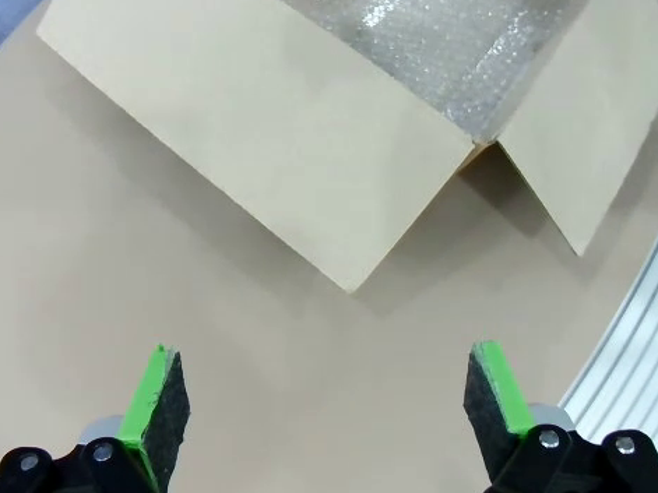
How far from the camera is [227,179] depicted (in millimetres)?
337

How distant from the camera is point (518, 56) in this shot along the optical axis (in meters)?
0.40

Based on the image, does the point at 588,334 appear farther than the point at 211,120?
Yes

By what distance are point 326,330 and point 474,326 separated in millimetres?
116

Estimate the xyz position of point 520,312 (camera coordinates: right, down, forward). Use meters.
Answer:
(0.155, 0.054, 0.388)

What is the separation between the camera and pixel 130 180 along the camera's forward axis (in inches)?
15.15

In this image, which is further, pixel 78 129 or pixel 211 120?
pixel 78 129

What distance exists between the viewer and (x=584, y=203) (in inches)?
13.03

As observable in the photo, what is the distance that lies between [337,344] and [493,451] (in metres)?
0.28

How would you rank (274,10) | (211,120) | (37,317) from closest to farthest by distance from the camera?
1. (274,10)
2. (211,120)
3. (37,317)

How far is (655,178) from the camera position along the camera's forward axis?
1.349 ft

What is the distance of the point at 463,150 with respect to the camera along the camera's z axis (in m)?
0.30

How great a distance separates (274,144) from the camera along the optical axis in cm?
32.4

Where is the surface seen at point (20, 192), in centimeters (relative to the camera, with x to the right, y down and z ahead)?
(-26.5, -4.4, 37.8)

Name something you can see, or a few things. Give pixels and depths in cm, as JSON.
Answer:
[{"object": "box", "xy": [278, 143], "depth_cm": 32.3}]

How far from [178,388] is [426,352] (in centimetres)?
28.4

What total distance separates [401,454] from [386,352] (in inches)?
3.25

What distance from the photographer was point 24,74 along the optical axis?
0.39 m
